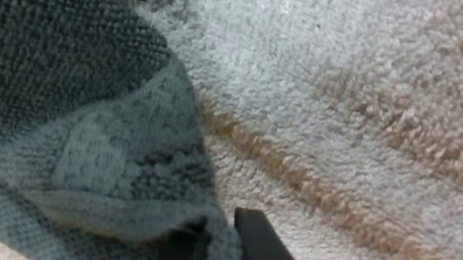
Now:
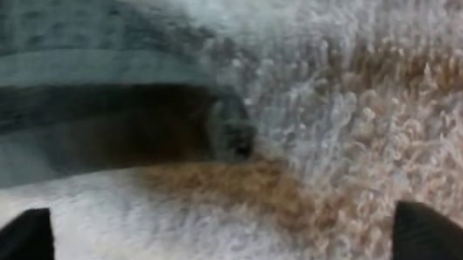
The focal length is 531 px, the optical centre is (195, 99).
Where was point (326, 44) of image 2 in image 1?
out of view
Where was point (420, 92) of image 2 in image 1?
out of view
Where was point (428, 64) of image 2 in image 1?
out of view
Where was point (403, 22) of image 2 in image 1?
out of view
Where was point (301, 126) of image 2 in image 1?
out of view
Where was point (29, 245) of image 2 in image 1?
on the gripper
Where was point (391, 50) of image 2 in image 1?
out of view
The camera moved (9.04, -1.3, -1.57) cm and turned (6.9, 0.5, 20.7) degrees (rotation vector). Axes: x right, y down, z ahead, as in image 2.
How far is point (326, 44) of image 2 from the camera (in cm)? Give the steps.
In image 1: out of view, so can't triangulate
Depth by eye ≈ 13.4 cm
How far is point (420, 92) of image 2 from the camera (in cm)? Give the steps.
In image 1: out of view, so can't triangulate
Depth by eye ≈ 13.2 cm
